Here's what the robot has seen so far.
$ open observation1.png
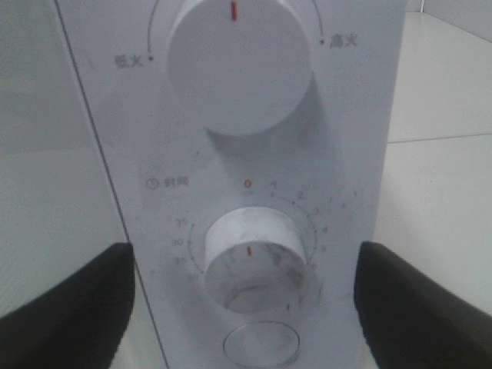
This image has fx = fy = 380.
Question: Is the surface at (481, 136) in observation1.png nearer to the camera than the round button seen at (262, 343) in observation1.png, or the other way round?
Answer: round button seen at (262, 343) in observation1.png

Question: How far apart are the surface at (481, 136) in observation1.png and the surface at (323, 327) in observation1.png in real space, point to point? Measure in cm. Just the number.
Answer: 34.8

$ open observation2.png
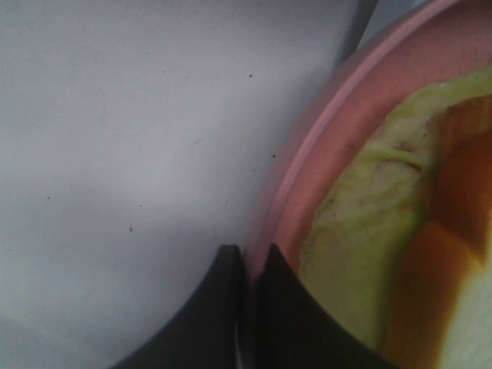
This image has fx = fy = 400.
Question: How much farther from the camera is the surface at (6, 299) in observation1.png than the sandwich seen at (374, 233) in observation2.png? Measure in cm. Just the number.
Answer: 8.1

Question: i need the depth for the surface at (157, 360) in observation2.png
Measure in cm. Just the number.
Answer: 6.4

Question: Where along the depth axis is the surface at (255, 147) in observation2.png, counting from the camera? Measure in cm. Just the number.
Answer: 22.4

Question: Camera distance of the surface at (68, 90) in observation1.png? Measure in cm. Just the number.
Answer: 11.4

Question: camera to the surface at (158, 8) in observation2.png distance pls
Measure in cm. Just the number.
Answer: 18.7

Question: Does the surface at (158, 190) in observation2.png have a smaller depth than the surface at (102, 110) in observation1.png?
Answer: No

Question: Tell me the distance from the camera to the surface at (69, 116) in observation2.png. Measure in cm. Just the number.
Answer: 18.1

